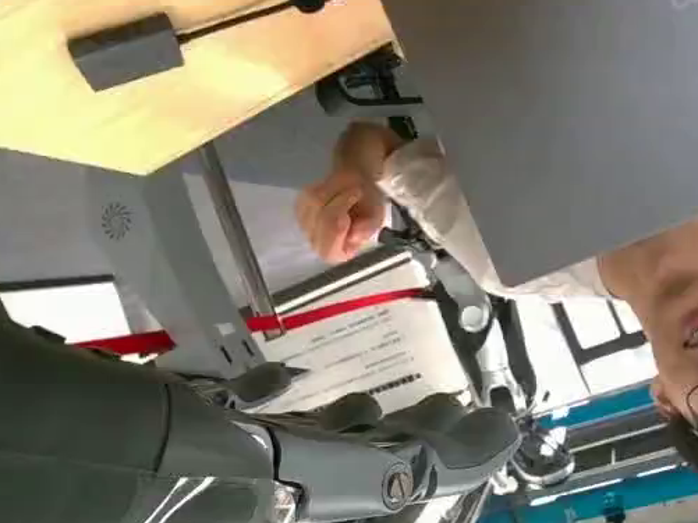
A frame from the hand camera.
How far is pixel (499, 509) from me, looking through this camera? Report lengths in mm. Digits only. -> 4104
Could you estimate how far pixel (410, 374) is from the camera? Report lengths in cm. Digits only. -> 574.8
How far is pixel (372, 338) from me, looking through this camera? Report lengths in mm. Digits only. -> 5782
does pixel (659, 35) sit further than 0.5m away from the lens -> no
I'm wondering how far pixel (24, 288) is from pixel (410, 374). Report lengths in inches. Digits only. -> 138.5
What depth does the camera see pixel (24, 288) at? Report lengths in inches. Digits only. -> 130.1
